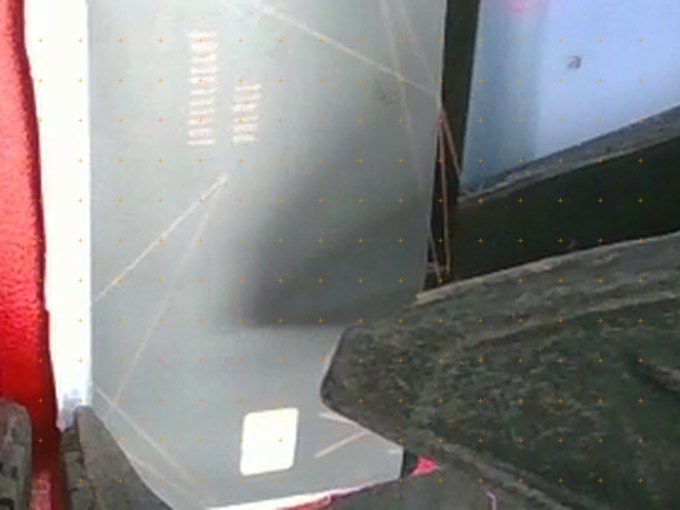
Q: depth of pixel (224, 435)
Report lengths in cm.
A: 15.8
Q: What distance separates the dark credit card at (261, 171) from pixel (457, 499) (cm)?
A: 8.6
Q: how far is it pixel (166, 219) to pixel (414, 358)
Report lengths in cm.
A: 3.8
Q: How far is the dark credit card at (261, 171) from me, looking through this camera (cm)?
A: 14.6
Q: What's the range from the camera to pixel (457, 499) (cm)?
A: 20.3
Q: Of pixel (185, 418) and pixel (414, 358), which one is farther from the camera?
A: pixel (185, 418)
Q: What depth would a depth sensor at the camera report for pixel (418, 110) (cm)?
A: 15.5
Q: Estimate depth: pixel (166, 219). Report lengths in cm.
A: 14.2
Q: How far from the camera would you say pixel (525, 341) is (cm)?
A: 12.4
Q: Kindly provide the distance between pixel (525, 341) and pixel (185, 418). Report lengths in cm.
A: 5.3
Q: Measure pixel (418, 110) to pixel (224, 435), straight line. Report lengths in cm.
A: 5.4
